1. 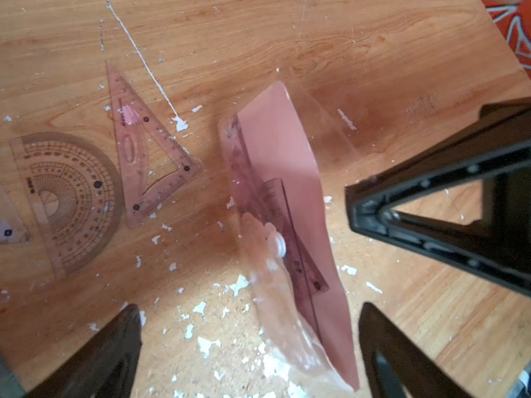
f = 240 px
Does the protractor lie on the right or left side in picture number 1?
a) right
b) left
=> b
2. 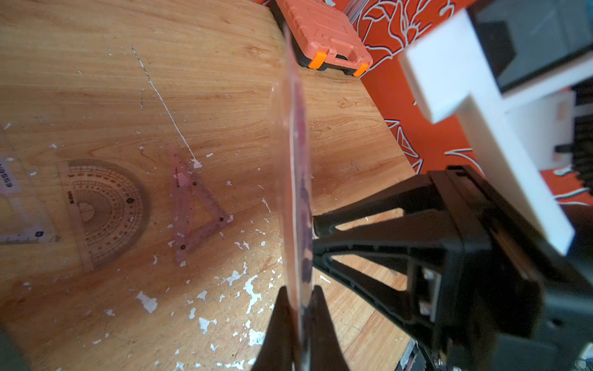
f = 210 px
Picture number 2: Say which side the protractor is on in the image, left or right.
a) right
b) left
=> b
